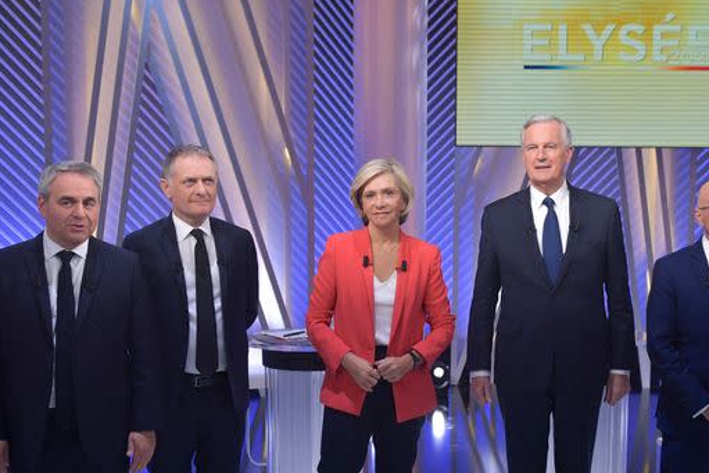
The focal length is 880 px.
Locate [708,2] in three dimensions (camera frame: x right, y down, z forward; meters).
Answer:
(2.64, -1.75, 6.51)

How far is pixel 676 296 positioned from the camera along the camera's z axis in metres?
2.67

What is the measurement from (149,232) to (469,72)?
4.30 meters

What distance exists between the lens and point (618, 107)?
21.5 feet

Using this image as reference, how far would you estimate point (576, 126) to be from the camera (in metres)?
6.57

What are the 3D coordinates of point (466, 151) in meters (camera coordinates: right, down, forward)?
(0.88, -0.66, 6.88)

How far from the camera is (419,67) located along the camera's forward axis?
20.9 ft

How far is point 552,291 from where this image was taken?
9.05 ft

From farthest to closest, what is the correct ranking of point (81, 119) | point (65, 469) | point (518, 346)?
point (81, 119) > point (518, 346) > point (65, 469)

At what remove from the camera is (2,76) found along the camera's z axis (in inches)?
244

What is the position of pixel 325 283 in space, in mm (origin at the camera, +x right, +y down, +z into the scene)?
(-89, 145, 2703)

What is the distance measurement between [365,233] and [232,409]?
694 millimetres

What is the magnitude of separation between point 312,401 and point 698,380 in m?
1.32

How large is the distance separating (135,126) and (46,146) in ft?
2.00

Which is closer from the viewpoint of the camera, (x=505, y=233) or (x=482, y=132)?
(x=505, y=233)

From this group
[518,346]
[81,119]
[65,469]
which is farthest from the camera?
[81,119]

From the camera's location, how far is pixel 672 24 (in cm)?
652

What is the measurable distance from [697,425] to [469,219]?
4.36m

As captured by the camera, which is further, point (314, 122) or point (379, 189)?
point (314, 122)

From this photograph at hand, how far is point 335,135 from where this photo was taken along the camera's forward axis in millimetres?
6745

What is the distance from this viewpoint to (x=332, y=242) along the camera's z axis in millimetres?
2717

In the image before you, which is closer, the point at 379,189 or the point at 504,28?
the point at 379,189

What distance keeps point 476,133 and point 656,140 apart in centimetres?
137
